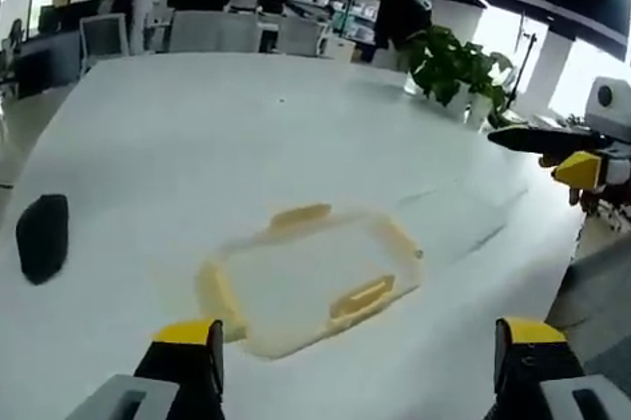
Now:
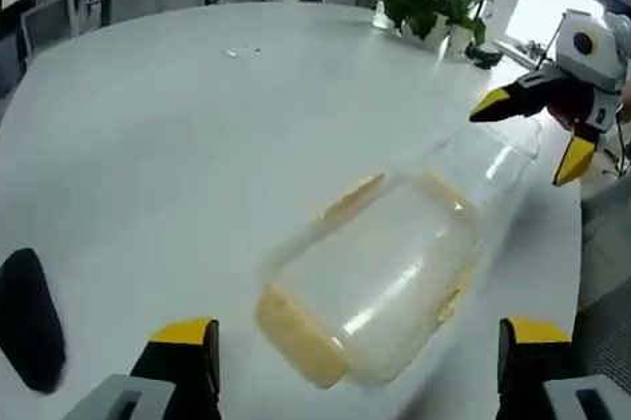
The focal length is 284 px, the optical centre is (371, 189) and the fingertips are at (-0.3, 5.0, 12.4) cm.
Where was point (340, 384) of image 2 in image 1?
[234, 346]
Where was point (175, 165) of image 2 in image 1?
[192, 171]
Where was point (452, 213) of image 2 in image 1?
[394, 252]
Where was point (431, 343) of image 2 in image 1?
[331, 344]
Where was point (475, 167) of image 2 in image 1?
[441, 221]
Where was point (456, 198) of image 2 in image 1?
[403, 241]
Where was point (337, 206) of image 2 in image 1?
[281, 221]
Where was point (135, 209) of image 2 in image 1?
[152, 192]
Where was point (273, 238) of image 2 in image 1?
[231, 236]
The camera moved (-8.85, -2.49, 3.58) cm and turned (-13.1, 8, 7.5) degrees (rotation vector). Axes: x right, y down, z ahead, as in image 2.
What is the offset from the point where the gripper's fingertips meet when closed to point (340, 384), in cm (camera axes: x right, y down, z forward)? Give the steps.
Match in image 1: (234, 346)
Lens distortion: too large to triangulate
Estimated depth ~ 12.9 cm
Right of the camera ~ -1.7 cm
Down from the camera ~ 10.8 cm
From the fingertips = (right, down, depth) - fingertips = (-1.7, 10.8, 12.9) - (-0.3, 5.0, 12.4) = (-1.4, 5.8, 0.5) cm
Between the fingers? no
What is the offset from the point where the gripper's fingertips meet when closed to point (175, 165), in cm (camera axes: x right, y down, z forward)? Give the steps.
Match in image 1: (192, 171)
Lens distortion: too large to triangulate
Estimated depth ~ 20.6 cm
Right of the camera ~ -17.2 cm
Down from the camera ~ -2.2 cm
From the fingertips = (right, down, depth) - fingertips = (-17.2, -2.2, 20.6) - (-0.3, 5.0, 12.4) = (-16.9, -7.2, 8.2) cm
Between the fingers? no
